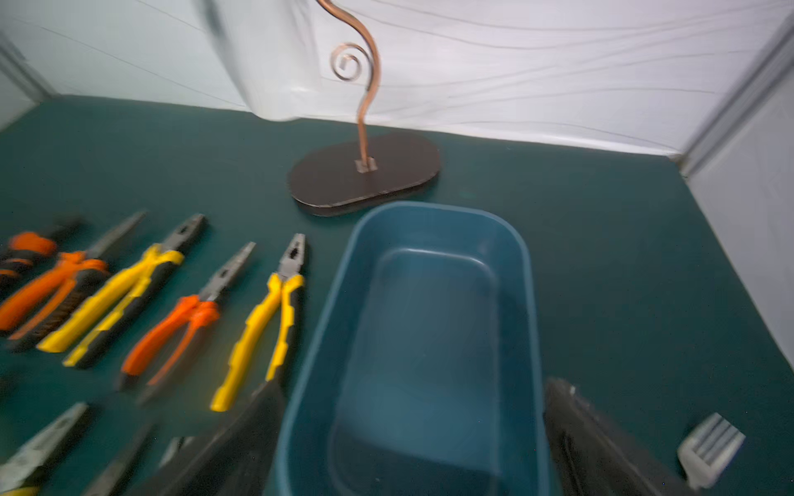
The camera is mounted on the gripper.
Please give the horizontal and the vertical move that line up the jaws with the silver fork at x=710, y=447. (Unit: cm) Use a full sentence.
To line the gripper up with the silver fork at x=710, y=447, it should move 24.5 cm right and 15.3 cm down.

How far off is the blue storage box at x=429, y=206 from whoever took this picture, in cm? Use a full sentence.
From the viewpoint of this photo, the blue storage box at x=429, y=206 is 30.5 cm away.

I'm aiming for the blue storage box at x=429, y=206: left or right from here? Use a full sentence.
To line up with the blue storage box at x=429, y=206, the gripper must shift right.

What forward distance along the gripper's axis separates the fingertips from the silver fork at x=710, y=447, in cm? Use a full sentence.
The gripper's remaining advance to be level with the silver fork at x=710, y=447 is 7.3 cm.

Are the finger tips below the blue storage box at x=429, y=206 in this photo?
Yes.

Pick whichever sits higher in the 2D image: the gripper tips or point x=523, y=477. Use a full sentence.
The gripper tips are higher in the 2D image.

